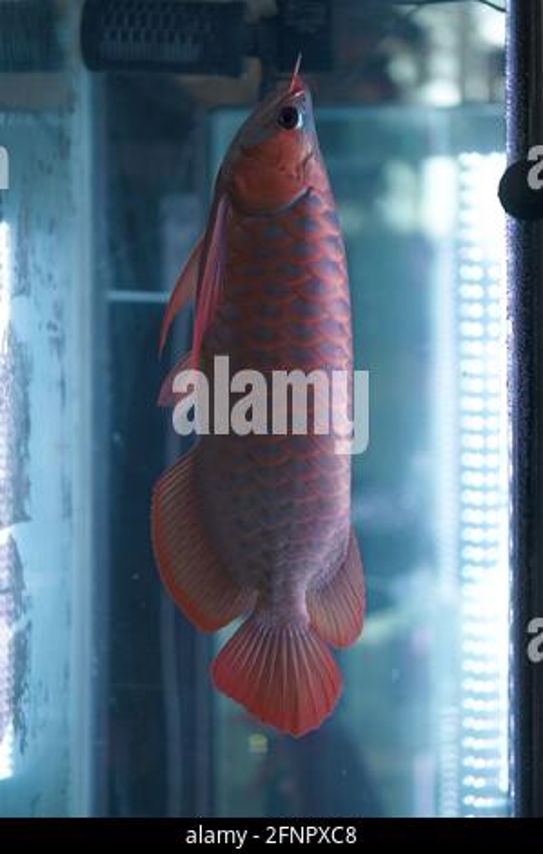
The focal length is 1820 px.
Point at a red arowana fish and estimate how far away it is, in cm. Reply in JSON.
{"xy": [267, 484], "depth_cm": 131.8}
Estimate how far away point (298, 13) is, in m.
1.446
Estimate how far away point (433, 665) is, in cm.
173.5
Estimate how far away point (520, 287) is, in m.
1.311
